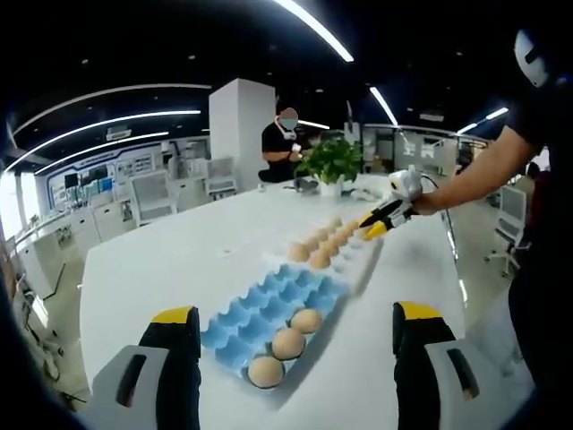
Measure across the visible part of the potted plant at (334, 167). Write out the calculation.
Real size ≈ 24.8 cm
Opposite edges: (313, 148), (348, 179)
Apparent size = √((348 - 313)² + (179 - 148)²) = 47 px
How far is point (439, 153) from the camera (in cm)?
443.5
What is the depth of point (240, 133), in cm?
315.3
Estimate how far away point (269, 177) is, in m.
1.880
